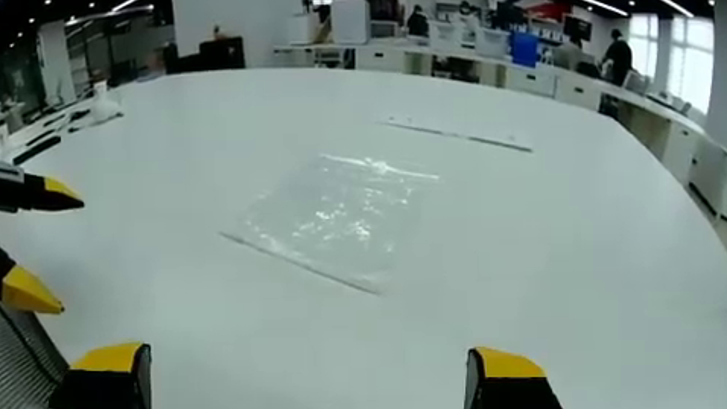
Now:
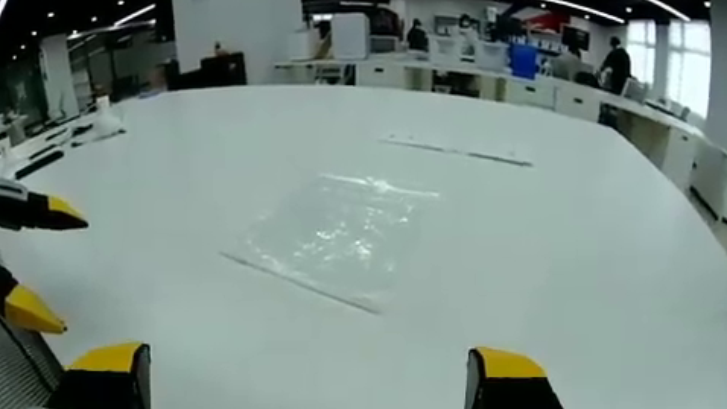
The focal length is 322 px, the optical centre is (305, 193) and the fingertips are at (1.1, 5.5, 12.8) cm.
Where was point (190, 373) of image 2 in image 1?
[190, 354]
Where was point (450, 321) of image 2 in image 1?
[449, 305]
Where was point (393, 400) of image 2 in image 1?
[392, 385]
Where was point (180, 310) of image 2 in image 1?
[178, 291]
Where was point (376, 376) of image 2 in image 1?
[375, 359]
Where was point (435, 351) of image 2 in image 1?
[434, 336]
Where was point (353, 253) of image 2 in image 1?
[352, 233]
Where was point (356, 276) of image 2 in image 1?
[355, 256]
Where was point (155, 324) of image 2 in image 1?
[154, 305]
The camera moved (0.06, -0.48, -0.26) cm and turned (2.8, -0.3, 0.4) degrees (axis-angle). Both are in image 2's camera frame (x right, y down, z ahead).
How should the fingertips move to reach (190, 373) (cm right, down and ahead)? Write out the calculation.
In image 1: (190, 354)
Lens distortion: too large to triangulate
Depth by eye ≈ 18.5 cm
Right of the camera ≈ -7.8 cm
Down from the camera ≈ 12.3 cm
Offset = (right, down, depth) - fingertips = (-7.8, 12.3, 18.5) - (1.1, 5.5, 12.8) = (-8.9, 6.8, 5.7) cm
Between the fingers? no
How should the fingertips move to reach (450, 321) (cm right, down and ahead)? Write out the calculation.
In image 1: (449, 305)
Lens distortion: too large to triangulate
Depth by eye ≈ 21.2 cm
Right of the camera ≈ 11.0 cm
Down from the camera ≈ 9.7 cm
Offset = (right, down, depth) - fingertips = (11.0, 9.7, 21.2) - (1.1, 5.5, 12.8) = (9.9, 4.2, 8.4) cm
Between the fingers? no
